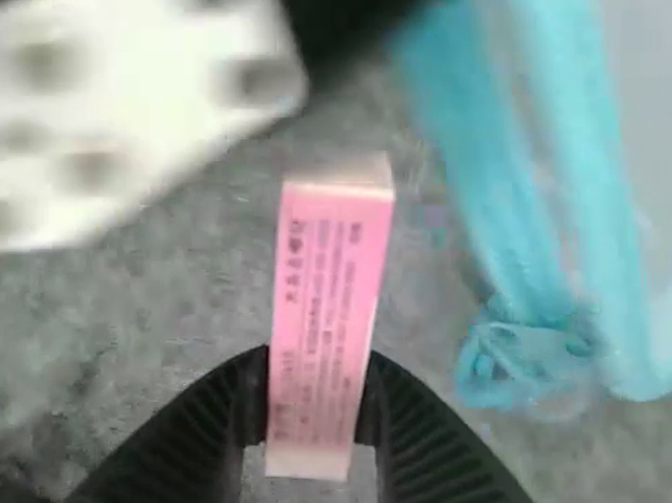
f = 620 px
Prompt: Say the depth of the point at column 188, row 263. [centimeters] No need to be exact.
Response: 21 cm.

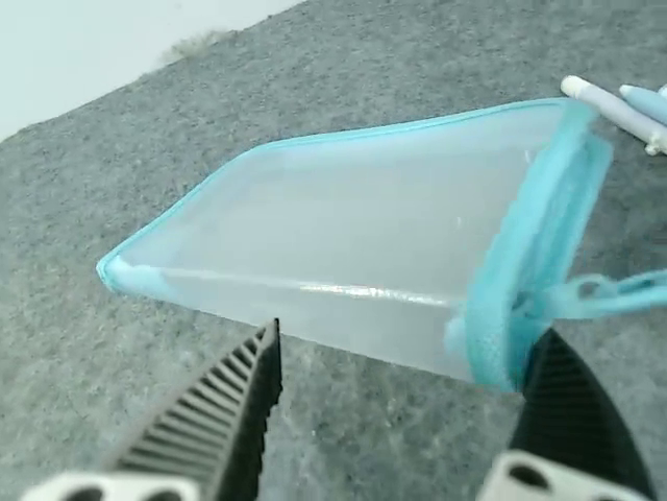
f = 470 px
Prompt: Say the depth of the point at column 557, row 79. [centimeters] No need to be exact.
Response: 24 cm.

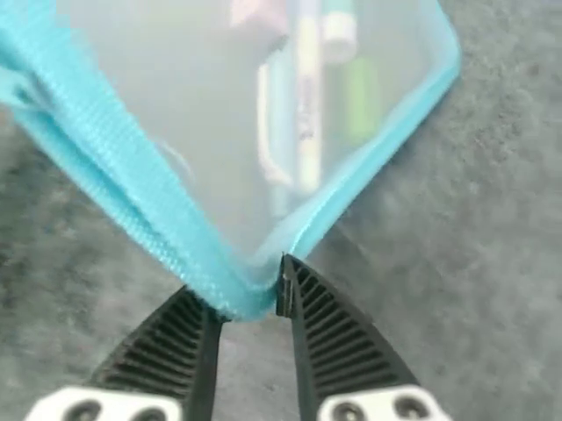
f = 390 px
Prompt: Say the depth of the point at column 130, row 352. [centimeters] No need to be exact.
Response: 9 cm.

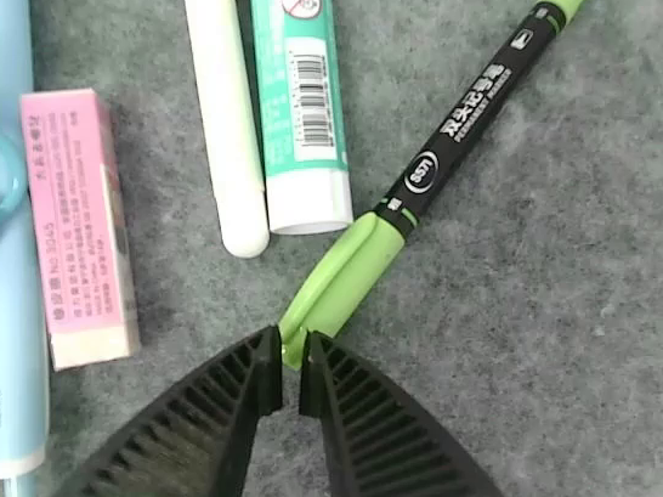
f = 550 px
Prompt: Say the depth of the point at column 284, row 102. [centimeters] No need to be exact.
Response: 13 cm.

